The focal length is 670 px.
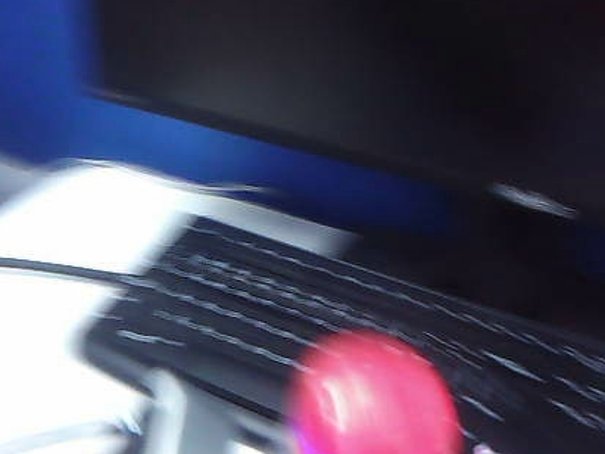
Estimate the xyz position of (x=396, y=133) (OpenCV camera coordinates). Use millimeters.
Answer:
(55, -55, 392)

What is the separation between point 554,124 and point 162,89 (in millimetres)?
245

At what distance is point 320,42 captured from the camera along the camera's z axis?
38.0 cm

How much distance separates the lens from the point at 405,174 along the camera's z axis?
0.406 metres

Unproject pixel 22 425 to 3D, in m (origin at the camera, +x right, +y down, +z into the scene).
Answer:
(-0.165, 0.117, 0.393)

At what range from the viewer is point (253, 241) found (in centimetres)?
50.4

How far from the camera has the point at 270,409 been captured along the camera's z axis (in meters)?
0.396

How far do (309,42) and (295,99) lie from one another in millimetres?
38

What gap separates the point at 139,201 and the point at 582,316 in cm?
37.9

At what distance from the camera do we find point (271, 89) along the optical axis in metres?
0.410

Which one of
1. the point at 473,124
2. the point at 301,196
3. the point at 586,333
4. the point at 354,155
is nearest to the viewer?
the point at 473,124

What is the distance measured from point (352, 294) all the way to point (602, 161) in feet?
0.598

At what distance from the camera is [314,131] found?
16.29 inches

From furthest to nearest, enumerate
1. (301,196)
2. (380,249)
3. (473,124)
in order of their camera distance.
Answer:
(301,196) → (380,249) → (473,124)

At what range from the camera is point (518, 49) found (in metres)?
0.340

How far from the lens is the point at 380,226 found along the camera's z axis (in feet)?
1.933

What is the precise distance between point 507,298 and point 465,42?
19.5 centimetres

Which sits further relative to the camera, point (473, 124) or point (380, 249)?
point (380, 249)

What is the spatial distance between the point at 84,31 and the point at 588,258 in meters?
0.415

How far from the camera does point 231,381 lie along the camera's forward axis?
40.9 cm

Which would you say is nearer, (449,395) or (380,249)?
(449,395)

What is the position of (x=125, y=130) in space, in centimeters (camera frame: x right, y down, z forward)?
(-17.6, -9.6, 65.7)

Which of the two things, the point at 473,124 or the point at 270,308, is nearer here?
the point at 473,124
